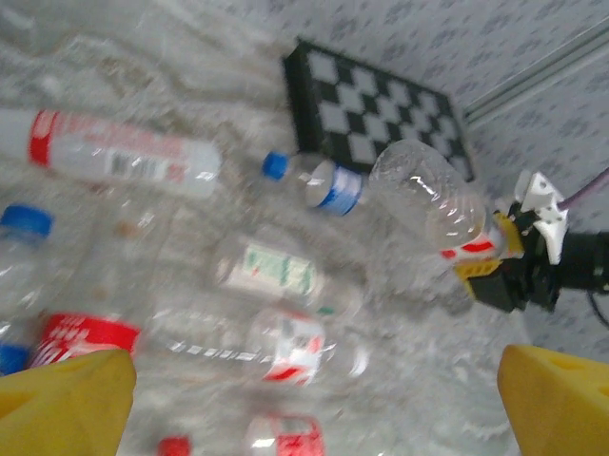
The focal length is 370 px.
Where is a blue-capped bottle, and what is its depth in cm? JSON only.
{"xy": [328, 187], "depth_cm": 43.2}
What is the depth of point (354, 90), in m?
0.54
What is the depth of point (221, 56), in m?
0.47
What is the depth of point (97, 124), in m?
0.30
